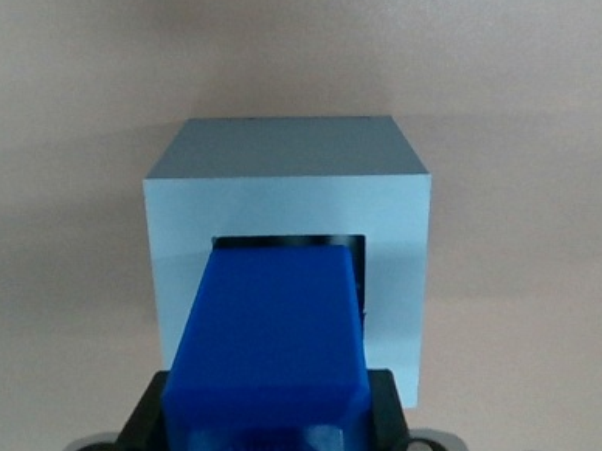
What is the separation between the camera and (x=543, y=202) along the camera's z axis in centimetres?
27.8

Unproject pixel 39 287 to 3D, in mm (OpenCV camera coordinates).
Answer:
(-126, 29, 293)

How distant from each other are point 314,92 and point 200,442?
0.165 metres

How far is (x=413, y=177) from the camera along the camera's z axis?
18.7 cm

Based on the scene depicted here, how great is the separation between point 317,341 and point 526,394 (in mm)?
218

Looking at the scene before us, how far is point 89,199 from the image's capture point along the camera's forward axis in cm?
27.5

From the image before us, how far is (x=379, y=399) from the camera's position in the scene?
0.436 ft

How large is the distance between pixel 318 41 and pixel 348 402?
16.4 cm

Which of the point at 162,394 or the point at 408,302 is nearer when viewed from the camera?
the point at 162,394

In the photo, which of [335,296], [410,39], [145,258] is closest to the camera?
[335,296]

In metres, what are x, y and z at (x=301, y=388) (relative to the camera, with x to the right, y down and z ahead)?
(0.000, 0.035, 0.133)

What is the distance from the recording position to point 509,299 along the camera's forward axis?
0.298m

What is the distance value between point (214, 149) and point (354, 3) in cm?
8.7

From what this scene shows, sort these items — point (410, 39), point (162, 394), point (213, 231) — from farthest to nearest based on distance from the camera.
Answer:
point (410, 39)
point (213, 231)
point (162, 394)

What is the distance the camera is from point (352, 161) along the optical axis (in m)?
0.200

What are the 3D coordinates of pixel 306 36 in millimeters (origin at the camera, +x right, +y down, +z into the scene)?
(2, -80, 247)

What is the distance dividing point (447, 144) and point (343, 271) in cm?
11.3

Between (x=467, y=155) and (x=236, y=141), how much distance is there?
109 millimetres

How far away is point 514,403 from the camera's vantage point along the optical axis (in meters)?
0.324

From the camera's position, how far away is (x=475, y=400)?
323mm

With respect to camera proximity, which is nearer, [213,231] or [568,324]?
[213,231]

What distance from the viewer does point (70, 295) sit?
0.967 feet

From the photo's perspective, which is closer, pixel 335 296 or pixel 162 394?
pixel 162 394
